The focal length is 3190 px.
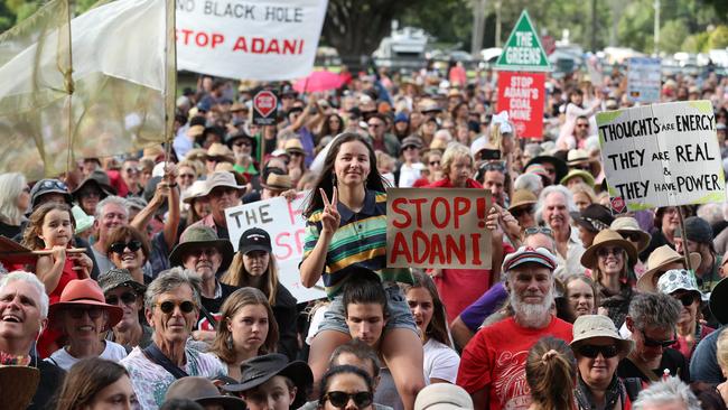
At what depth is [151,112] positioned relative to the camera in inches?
878

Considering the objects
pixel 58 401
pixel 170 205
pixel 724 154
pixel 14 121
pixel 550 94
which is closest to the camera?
pixel 58 401

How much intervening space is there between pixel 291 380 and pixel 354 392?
103 centimetres

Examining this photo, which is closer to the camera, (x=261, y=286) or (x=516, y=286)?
(x=516, y=286)

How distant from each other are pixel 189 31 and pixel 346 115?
12.3m

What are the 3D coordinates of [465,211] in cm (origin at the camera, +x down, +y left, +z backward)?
(3, -55, -1733)

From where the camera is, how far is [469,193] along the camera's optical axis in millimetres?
17312

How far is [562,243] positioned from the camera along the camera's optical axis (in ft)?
79.5

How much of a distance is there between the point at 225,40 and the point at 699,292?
54.9 feet

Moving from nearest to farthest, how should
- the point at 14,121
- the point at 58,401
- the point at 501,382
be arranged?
the point at 58,401, the point at 501,382, the point at 14,121

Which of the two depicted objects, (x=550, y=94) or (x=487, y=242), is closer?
(x=487, y=242)

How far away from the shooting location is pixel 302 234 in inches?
931

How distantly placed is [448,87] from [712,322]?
5424cm

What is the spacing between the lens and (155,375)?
15320 mm

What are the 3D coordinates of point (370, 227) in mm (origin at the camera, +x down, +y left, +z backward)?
(120, -32, -16719)

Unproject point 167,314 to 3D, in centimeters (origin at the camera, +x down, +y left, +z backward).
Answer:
(55, 98, -1598)

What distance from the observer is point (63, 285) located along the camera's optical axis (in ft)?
59.7

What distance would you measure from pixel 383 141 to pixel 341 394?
27770mm

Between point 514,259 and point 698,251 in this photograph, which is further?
point 698,251

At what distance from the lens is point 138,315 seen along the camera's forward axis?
61.3 feet

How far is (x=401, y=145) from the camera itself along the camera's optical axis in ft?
131

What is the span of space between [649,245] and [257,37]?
11.3m

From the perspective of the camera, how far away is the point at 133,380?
15125 millimetres
